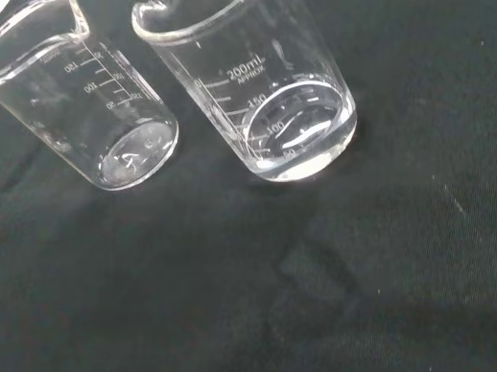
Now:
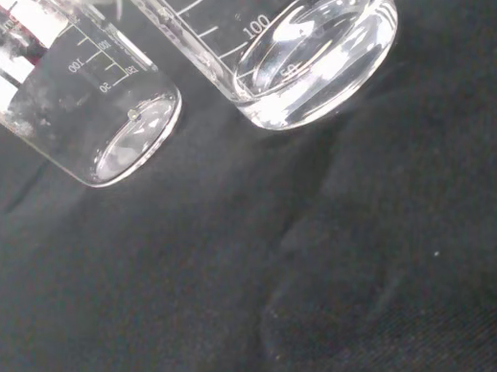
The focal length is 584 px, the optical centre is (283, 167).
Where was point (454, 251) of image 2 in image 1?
[388, 291]
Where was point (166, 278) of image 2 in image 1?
[191, 277]
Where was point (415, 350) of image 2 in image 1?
[366, 343]
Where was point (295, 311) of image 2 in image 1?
[293, 313]
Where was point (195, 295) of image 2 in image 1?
[217, 293]
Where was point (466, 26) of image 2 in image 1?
[401, 140]
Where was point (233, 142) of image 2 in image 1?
[232, 180]
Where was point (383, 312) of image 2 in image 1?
[347, 320]
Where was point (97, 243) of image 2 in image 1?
[118, 239]
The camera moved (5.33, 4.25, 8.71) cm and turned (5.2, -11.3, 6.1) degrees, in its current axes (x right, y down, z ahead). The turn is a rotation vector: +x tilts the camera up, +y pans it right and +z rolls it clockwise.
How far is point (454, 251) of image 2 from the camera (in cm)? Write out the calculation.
Match in image 1: (388, 291)
Lens distortion: small
With the camera's turn undone = (388, 291) rotated by (-5.2, 11.3, -6.1) degrees = (534, 338)
Shift in y = 338 - 251 = 87 px
Pixels from centre = 338 - 167 = 171 px
Depth = (focal length × move down - pixels from centre × move ahead) / shift = (584 × 4.25 - 171 × 8.71) / 87 = (2482 - 1489.41) / 87 = 992.59 / 87 = 11.4 cm
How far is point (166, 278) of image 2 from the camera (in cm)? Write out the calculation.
Match in image 1: (191, 277)
Lens distortion: small
With the camera's turn undone = (191, 277) rotated by (-5.2, 11.3, -6.1) degrees = (321, 335)
Shift in x = 321 - 166 = 155 px
Pixels from centre = 321 - 283 = 38 px
Depth = (focal length × move right - pixels from centre × move ahead) / shift = (584 × 5.33 - 38 × 8.71) / 155 = (3112.72 - 330.98) / 155 = 2781.74 / 155 = 17.9 cm
